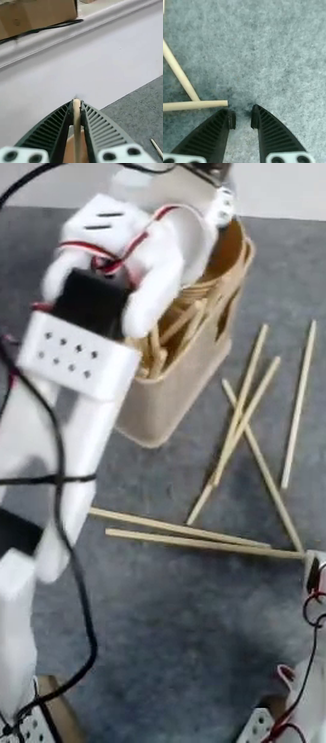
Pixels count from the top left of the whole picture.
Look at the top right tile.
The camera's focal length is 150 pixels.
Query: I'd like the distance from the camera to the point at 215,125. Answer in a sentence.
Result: The point at 215,125 appears at a camera distance of 9.5 centimetres.
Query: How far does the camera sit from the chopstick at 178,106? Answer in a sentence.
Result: The camera sees the chopstick at 178,106 at a depth of 10.4 centimetres.
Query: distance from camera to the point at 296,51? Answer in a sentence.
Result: Along the camera's viewing axis, the point at 296,51 is 11.5 centimetres out.
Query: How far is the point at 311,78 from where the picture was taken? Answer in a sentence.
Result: The range from the camera to the point at 311,78 is 11.8 centimetres.
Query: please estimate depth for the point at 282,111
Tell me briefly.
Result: The scene depth at the point at 282,111 is 12.0 centimetres.
